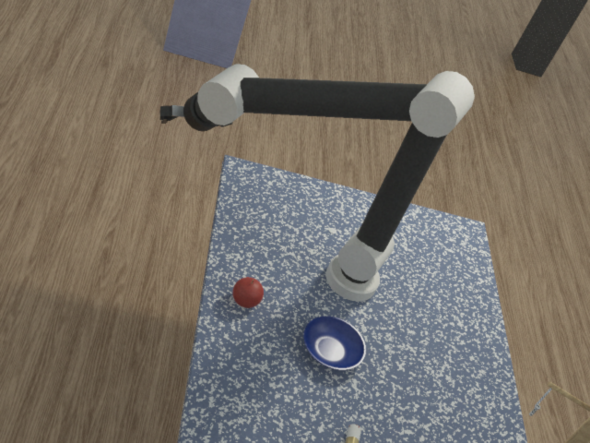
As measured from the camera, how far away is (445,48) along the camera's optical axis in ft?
13.946

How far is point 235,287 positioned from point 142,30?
209.3 cm

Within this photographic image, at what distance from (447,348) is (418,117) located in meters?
0.582

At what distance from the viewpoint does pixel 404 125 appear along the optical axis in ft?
11.874

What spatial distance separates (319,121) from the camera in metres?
3.443

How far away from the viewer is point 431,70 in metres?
4.041

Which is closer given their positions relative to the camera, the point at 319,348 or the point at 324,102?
the point at 324,102

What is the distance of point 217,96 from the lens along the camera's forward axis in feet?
5.387

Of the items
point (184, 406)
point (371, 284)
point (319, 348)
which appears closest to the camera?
point (184, 406)

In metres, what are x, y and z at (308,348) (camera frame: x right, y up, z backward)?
(0.028, -0.262, -1.696)

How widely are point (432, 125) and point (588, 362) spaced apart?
1699 mm

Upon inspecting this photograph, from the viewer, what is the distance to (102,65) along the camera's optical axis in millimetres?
3266

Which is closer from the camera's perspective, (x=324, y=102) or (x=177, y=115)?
(x=324, y=102)

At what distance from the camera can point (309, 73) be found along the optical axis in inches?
145.04

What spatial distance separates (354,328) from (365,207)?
445mm

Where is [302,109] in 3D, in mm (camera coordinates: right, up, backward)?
(15, 221, -1622)

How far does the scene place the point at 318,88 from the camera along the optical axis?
1605mm

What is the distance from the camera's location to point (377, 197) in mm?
1728

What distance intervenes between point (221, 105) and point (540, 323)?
177.8cm

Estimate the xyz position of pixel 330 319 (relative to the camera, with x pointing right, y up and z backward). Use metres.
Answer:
(0.077, -0.213, -1.778)

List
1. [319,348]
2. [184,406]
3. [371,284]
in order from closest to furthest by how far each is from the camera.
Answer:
[184,406] < [319,348] < [371,284]

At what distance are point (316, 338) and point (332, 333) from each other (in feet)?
0.134

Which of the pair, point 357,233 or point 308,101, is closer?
point 308,101
